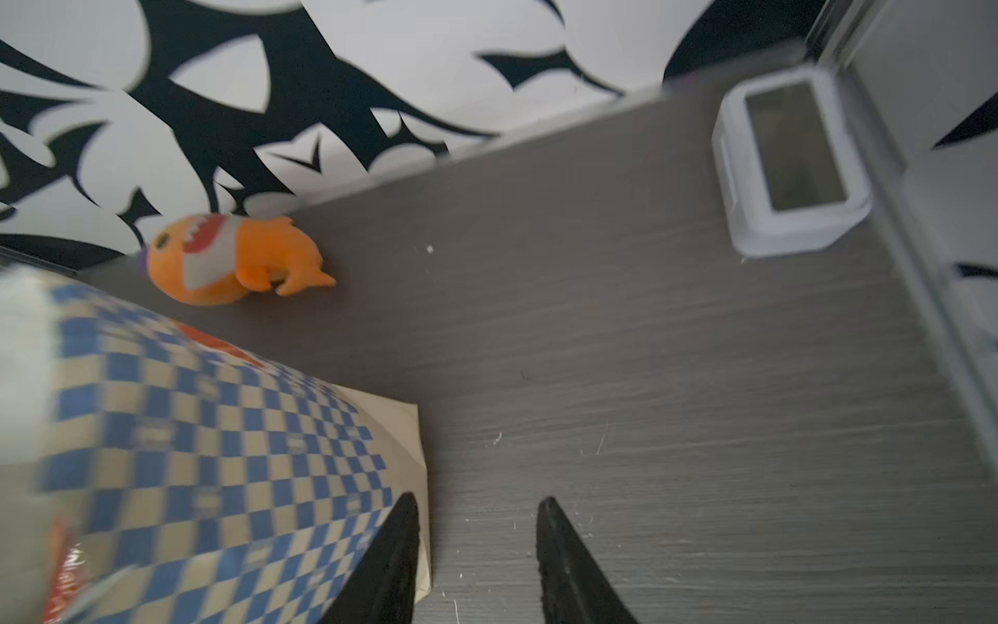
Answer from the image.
> For the white box @ column 788, row 167, the stationary target, which direction must the bag @ column 216, row 432 be moved horizontally in the image?
Right.
> After the gripper moves 26 mm in its pointing direction, are the fingertips short of the point level with the bag @ column 216, row 432?
Yes.
> Would you say the bag @ column 216, row 432 is farther from the viewer than the white box @ column 788, row 167, or closer to the viewer?
Closer.
> Relative to where the bag @ column 216, row 432 is in the frame, is the white box @ column 788, row 167 up or down?
Up.
